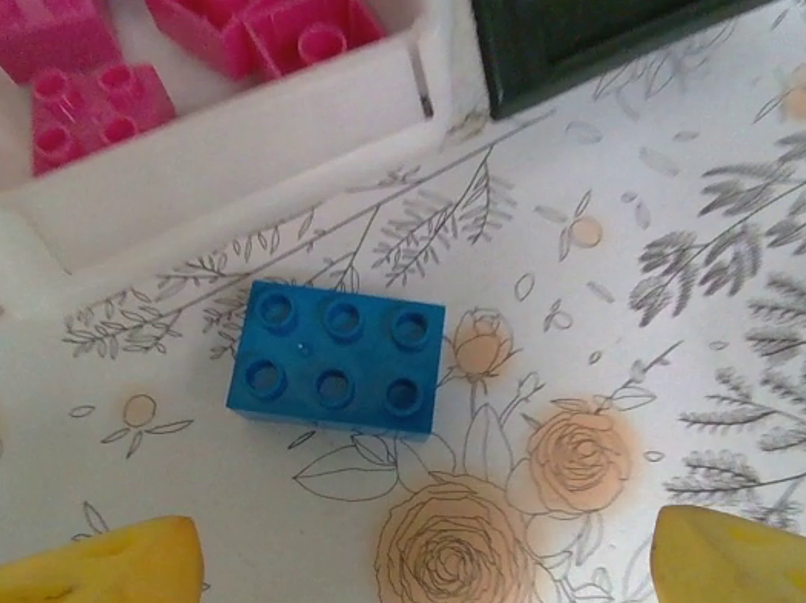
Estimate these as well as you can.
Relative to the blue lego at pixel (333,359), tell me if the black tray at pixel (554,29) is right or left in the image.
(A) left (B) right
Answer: B
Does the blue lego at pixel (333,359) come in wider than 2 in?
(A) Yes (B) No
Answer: B
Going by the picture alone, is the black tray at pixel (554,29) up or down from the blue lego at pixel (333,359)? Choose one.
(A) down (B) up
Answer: B
